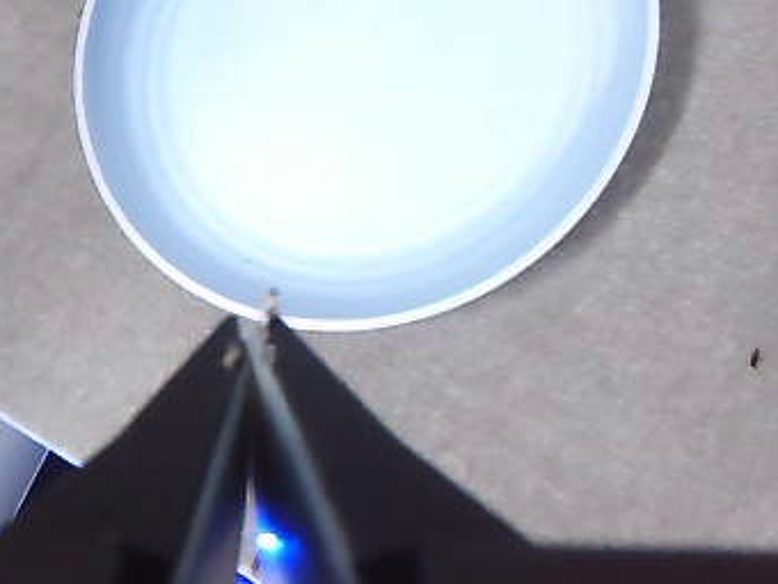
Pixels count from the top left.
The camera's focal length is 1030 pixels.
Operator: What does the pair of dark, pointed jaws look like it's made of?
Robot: They look like they are made of dark plastic.
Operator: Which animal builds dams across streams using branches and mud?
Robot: The beaver
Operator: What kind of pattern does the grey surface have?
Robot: Mottled and speckled
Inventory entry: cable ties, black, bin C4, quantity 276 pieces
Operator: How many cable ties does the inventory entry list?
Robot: 276 pieces
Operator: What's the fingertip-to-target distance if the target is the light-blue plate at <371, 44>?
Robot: 10.2 inches
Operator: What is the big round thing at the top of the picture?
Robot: It looks like a pale plate or shallow dish.
